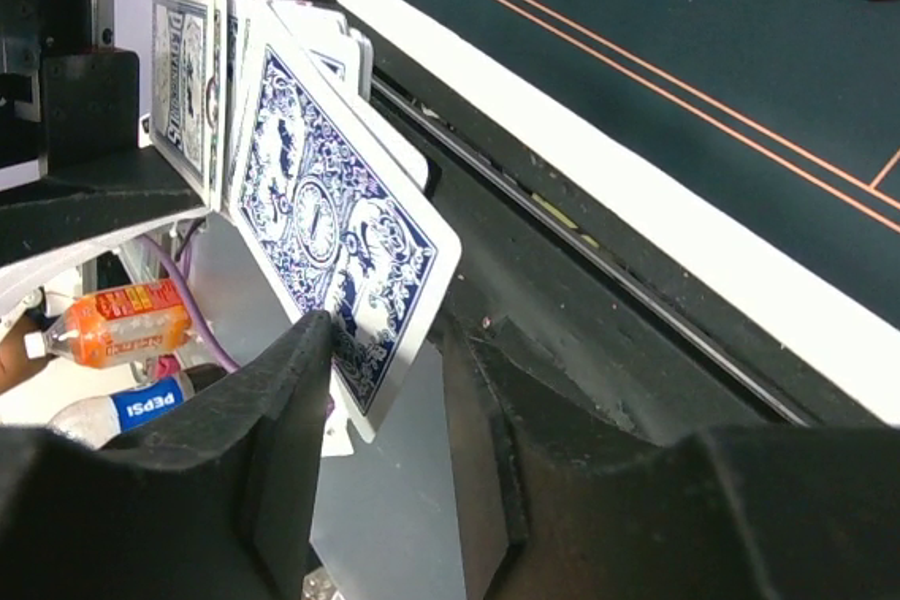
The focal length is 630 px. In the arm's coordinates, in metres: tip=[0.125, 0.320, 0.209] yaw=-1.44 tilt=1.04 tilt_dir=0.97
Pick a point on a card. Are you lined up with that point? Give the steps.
Card: pixel (341, 230)
Where the gripper would land if it went straight down: (761, 215)
Error right in the image ≈ -0.001 m
Error up in the image ≈ 0.024 m, ignoring height (the point only appears below the landing spot because of the viewpoint)
Image right, in the arm's axes = (cos(yaw), sin(yaw)) = (cos(-1.44), sin(-1.44)) = (0.130, -0.991)
Image up, in the arm's axes = (-sin(yaw), cos(yaw)) = (0.991, 0.130)
Move = error right · image right + error up · image up = -0.001 · (0.130, -0.991) + 0.024 · (0.991, 0.130) = (0.024, 0.004) m
New position = tip + move = (0.125, 0.320) + (0.024, 0.004) = (0.149, 0.324) m
Distance to move = √(0.024² + 0.004²) = 0.024 m
Lined up (within 0.02 m)? 0.024 ≥ 0.02, so no
